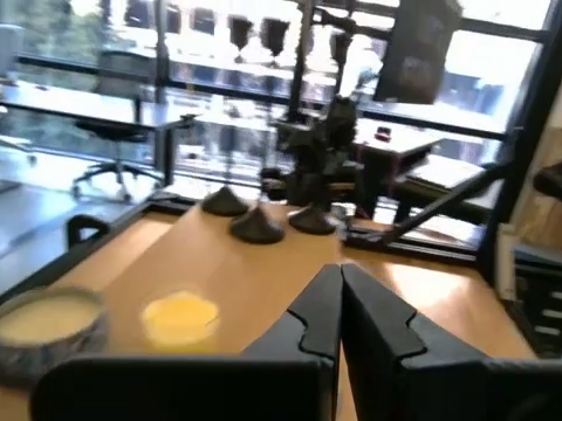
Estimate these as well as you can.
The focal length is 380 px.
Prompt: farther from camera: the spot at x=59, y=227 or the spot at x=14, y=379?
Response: The spot at x=59, y=227

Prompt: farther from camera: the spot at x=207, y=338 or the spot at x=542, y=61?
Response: The spot at x=542, y=61

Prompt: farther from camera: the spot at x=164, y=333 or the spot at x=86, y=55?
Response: The spot at x=86, y=55

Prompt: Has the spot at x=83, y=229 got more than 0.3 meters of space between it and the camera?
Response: Yes

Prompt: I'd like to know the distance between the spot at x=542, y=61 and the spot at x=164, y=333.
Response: 0.74 meters

